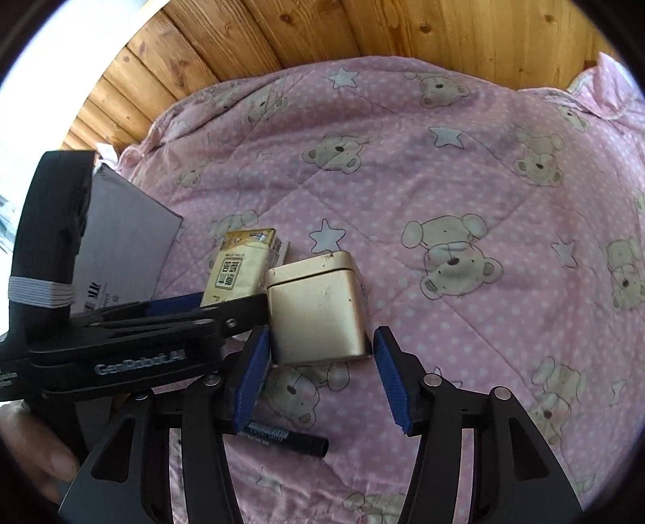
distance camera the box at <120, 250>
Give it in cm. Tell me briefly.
It's about 18.5 cm away.

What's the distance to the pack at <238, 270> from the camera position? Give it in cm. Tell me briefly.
About 15.6 cm from the camera.

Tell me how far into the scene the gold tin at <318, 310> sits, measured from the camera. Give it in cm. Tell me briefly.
Depth: 11.3 cm.

